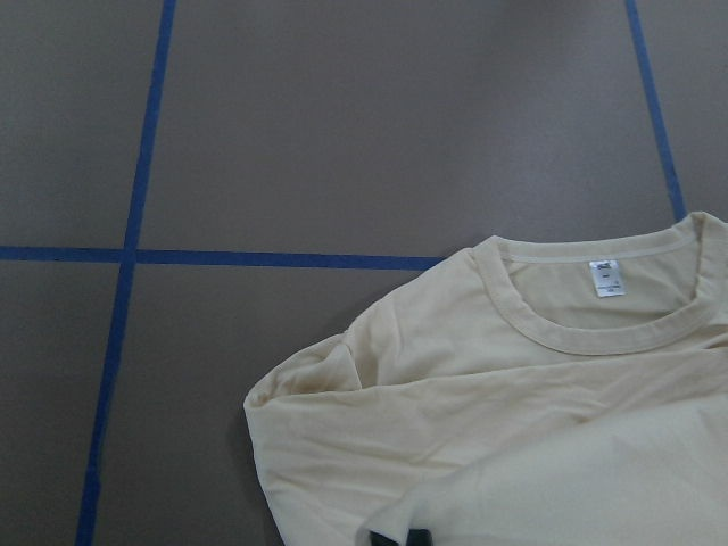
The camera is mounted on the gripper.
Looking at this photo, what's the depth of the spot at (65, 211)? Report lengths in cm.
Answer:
It's roughly 37.5cm from the lens.
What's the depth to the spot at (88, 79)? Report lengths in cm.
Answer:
I'd estimate 41.2cm.
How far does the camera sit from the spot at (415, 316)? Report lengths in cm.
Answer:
Its depth is about 36.1cm.
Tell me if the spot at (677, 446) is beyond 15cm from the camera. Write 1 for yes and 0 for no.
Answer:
1
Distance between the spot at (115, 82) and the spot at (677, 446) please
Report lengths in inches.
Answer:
Just about 18.2in.
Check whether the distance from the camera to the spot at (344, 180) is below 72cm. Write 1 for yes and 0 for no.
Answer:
1
